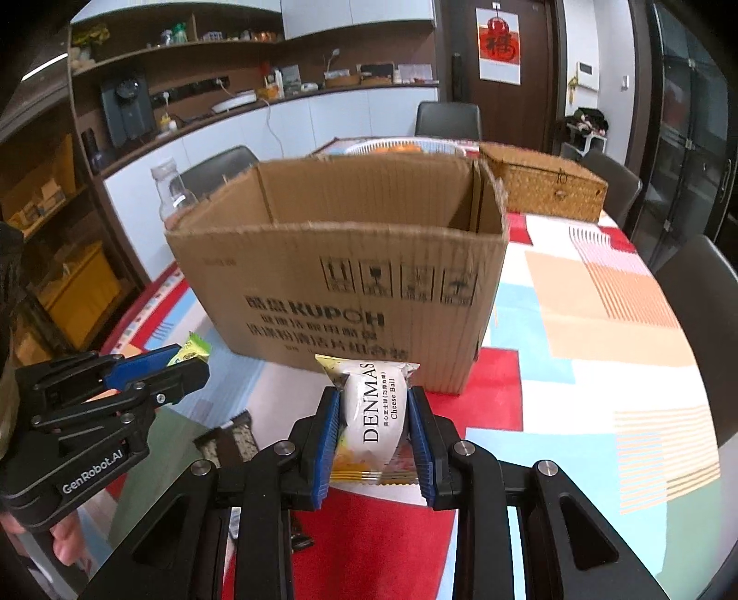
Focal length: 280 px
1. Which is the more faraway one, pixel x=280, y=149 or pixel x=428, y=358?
Pixel x=280, y=149.
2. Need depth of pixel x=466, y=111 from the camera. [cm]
126.4 cm.
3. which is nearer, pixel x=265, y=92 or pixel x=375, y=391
Pixel x=375, y=391.
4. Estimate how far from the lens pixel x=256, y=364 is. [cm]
26.9 cm.
